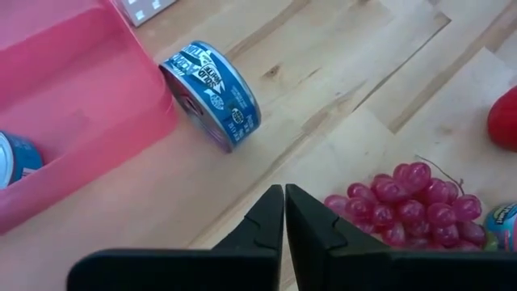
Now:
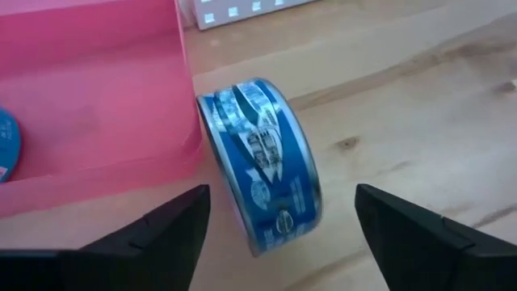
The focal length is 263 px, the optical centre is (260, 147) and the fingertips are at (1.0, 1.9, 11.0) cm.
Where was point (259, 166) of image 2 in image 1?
[210, 86]
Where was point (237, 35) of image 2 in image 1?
[165, 22]
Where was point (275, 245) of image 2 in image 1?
[239, 136]
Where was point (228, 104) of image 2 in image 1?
[180, 60]
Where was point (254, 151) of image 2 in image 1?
[204, 79]
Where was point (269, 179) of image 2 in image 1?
[218, 91]
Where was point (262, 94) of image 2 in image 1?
[198, 49]
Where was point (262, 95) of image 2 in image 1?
[198, 49]
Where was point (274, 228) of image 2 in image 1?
[233, 121]
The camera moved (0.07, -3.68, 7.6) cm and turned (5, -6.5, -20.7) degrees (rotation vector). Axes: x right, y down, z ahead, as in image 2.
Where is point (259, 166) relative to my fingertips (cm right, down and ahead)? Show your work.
Same point in image 1: (210, 86)
Lens distortion: small
Corrected for the turn = (210, 86) rotated by (-5, 6.5, 20.7) degrees = (260, 102)
Disparity in y = 102 − 166 = -64 px
Pixels from centre = 102 − 147 = -45 px
Depth = (focal length × move down − pixels from centre × move ahead) ÷ disparity = (263 × (-3.68) − (-45) × 7.6) ÷ (-64) = (-967.84 − (-342)) ÷ (-64) = -625.84 ÷ (-64) = 9.8 cm
Right of the camera = (x − centre x) × depth ÷ focal length = (259 − 260) × 9.8 ÷ 263 = 0.0 cm
Down from the camera = (y − centre y) × depth ÷ focal length = (166 − 147) × 9.8 ÷ 263 = 0.7 cm
From the fingertips = (right, down, depth) − fingertips = (0.0, 0.7, 9.8) − (1.0, 1.9, 11.0) = (-1.0, -1.2, -1.2) cm
Between the fingers? maybe
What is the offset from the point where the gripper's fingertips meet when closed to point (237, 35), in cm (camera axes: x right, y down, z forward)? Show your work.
Same point in image 1: (165, 22)
Lens distortion: small
Corrected for the turn = (165, 22) rotated by (-5, 6.5, 20.7) degrees = (243, 33)
Disparity in x = 243 − 237 = 6 px, too small to triangulate
Depth ≈ 21.6 cm
Right of the camera ≈ -2.0 cm
Down from the camera ≈ -9.3 cm
From the fingertips = (right, down, depth) − fingertips = (-2.0, -9.3, 21.6) − (1.0, 1.9, 11.0) = (-3.0, -11.2, 10.6) cm
Between the fingers? no
